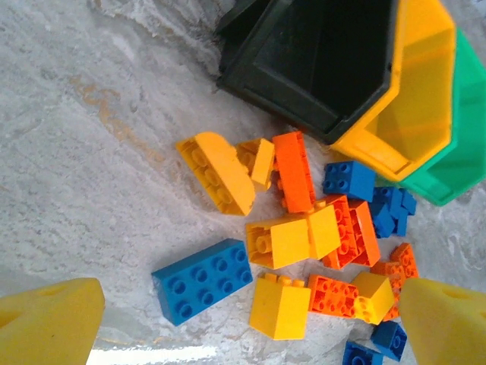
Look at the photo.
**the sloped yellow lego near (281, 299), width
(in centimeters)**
My estimate is 4.3 centimeters.

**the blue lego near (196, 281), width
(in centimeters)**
My estimate is 3.4 centimeters.

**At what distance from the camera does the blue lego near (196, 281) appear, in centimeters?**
It's roughly 18.7 centimeters from the lens.

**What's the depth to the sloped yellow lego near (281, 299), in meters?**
0.220 meters.

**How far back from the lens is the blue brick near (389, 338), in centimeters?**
Roughly 32.7 centimeters from the viewpoint.

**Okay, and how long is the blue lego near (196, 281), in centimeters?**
Around 6.5 centimeters, longest side.

